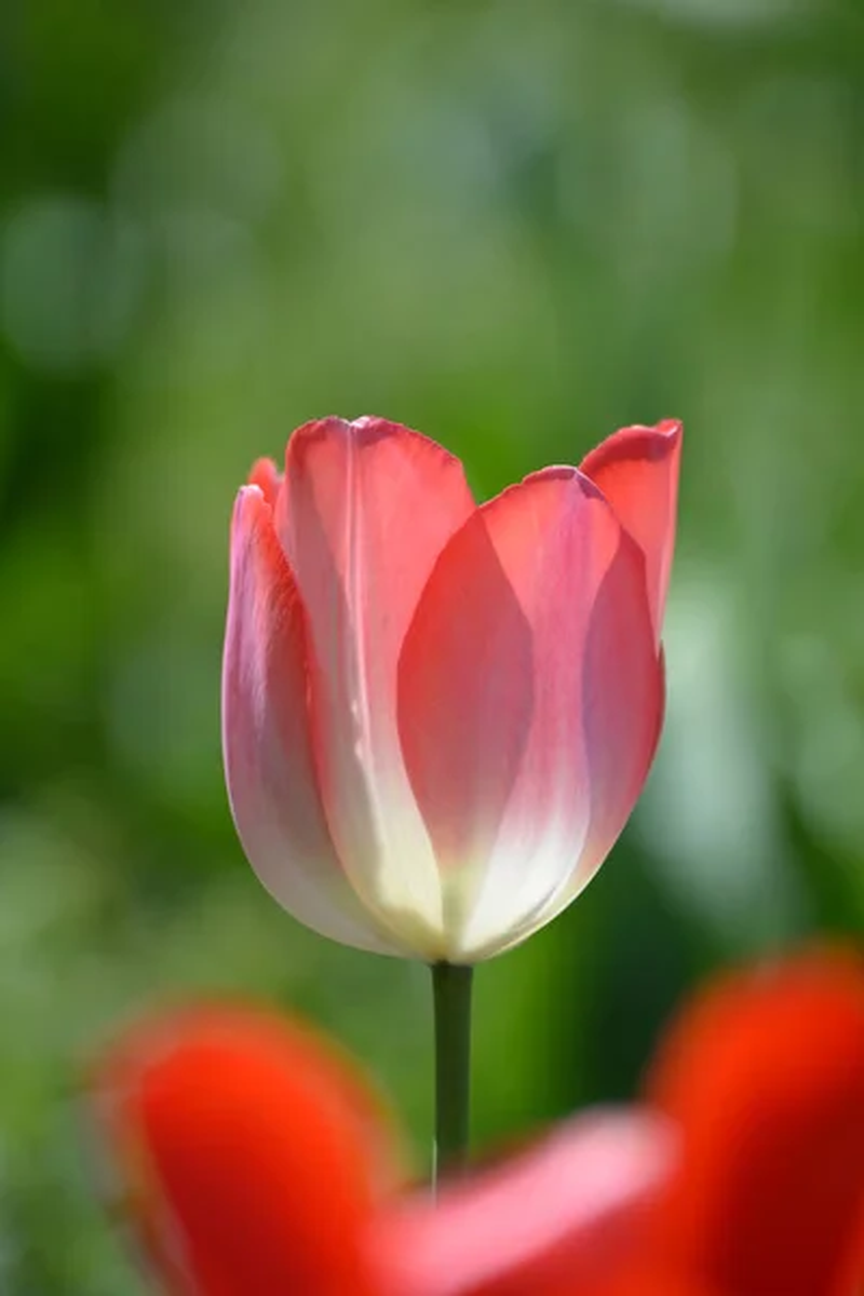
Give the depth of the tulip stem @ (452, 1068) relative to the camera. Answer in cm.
41.9cm
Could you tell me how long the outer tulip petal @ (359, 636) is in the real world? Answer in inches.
2.6in
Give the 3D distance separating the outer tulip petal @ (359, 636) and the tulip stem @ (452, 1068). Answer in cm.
5.6cm
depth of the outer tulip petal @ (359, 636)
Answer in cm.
44.3cm
